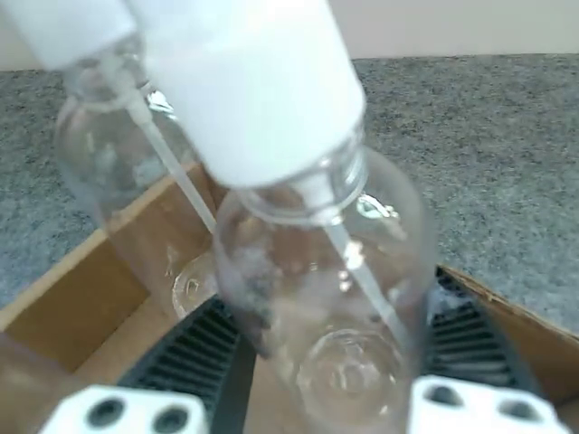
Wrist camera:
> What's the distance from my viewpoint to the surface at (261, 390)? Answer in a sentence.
In this image, the depth of the surface at (261, 390) is roughly 13.9 cm.
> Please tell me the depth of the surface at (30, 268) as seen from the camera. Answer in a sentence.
The depth of the surface at (30, 268) is 18.3 cm.
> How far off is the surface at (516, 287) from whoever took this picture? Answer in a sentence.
Along the camera's viewing axis, the surface at (516, 287) is 15.5 cm out.
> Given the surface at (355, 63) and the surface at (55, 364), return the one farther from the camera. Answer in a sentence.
Comparing the surface at (355, 63) with the surface at (55, 364), the object at greater depth is the surface at (355, 63).
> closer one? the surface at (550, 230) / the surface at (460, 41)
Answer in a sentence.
Checking the surface at (550, 230) against the surface at (460, 41), the one with less depth is the surface at (550, 230).
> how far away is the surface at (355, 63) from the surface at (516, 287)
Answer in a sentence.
Measured point to point, the surface at (516, 287) and the surface at (355, 63) are 16.5 cm apart.
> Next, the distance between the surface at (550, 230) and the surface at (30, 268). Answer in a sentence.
Taking depth into account, the surface at (550, 230) and the surface at (30, 268) are 22.5 cm apart.
